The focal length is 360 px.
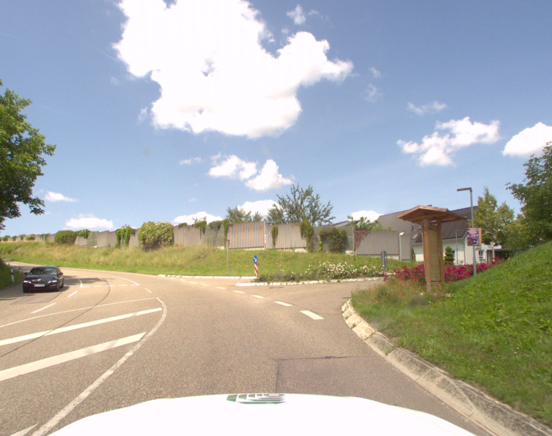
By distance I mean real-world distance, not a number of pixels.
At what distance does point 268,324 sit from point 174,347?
2.60m

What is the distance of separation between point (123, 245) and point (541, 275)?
6501 cm

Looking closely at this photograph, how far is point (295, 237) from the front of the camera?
129 feet

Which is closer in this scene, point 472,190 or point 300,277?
point 472,190

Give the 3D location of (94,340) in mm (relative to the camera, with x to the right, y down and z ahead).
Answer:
(-3718, 2450, 6732)

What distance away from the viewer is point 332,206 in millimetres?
44777

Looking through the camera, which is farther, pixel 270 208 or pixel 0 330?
pixel 270 208

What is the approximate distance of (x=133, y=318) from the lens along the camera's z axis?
939 cm

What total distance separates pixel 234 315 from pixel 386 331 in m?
4.77

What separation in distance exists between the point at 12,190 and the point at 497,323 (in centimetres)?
3025

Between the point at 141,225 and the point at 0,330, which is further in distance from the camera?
the point at 141,225

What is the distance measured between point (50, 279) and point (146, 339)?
54.0ft

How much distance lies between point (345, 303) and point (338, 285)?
9185 millimetres

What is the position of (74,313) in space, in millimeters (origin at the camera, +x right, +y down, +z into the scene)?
(-6566, 3051, 10750)

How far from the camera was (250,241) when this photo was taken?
135ft

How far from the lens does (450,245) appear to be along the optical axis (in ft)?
160

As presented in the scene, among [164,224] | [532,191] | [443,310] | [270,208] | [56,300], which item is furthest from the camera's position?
[164,224]

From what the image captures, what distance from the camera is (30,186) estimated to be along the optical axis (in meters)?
24.1

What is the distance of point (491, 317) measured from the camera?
6117mm

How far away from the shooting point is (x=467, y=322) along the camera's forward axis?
6.19 m

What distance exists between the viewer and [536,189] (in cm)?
2039

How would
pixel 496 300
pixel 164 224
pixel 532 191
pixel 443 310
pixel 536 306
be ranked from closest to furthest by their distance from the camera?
pixel 536 306, pixel 496 300, pixel 443 310, pixel 532 191, pixel 164 224

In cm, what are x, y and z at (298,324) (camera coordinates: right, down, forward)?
(49, 242, 800)
